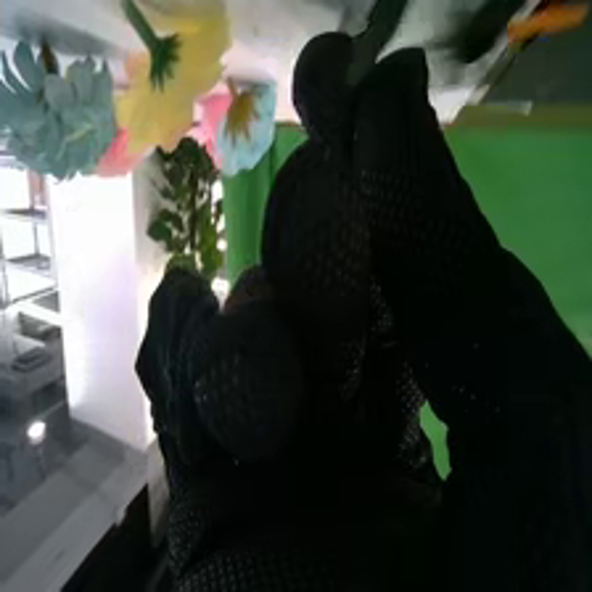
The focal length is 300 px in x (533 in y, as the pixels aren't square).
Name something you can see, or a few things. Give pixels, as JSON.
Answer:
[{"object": "yellow flower", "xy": [178, 72]}, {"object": "dark green stem", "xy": [381, 25]}]

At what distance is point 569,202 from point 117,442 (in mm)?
3945

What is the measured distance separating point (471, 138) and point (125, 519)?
3.366 meters

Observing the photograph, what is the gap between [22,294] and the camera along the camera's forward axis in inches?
168.35

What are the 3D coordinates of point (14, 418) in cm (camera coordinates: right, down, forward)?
(-345.6, 85.6, 360.5)

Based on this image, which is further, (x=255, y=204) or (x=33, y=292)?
(x=33, y=292)

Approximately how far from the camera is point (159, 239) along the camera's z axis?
3.107 metres

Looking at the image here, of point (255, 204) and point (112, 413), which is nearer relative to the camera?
point (255, 204)

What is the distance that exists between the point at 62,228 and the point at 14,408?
169.0 cm

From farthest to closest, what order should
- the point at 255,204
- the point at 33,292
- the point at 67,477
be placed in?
the point at 33,292 > the point at 67,477 > the point at 255,204

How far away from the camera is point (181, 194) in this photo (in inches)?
122.38

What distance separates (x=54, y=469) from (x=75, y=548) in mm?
855

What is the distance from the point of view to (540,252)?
989 mm

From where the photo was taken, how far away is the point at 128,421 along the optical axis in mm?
3241

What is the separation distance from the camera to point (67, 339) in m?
3.332

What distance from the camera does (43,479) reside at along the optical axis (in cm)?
306.5

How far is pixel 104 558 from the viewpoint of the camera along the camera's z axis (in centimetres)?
272.6

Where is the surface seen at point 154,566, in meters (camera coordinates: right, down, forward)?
(-1.499, 1.598, 3.078)
